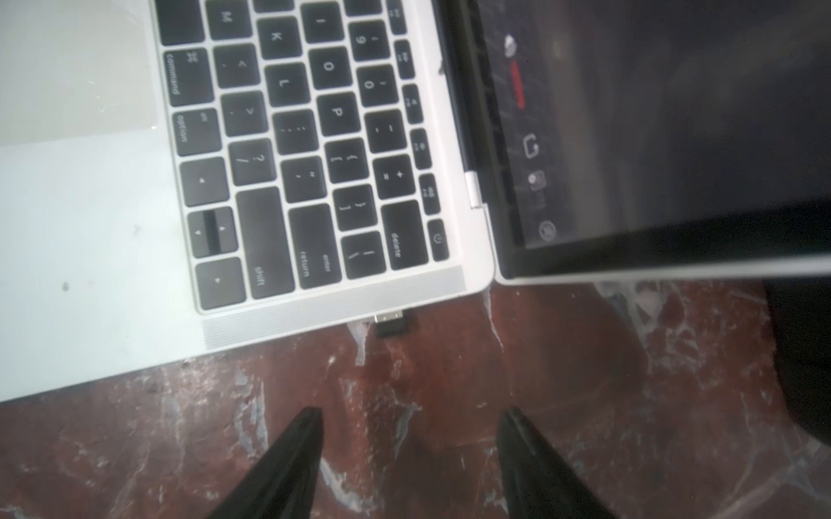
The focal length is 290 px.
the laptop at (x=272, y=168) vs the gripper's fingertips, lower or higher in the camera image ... higher
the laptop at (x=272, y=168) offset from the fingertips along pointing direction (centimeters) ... 6
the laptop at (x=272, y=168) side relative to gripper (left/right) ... left
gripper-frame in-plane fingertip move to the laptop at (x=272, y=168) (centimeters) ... left 6, up 6
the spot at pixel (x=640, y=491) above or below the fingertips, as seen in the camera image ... below
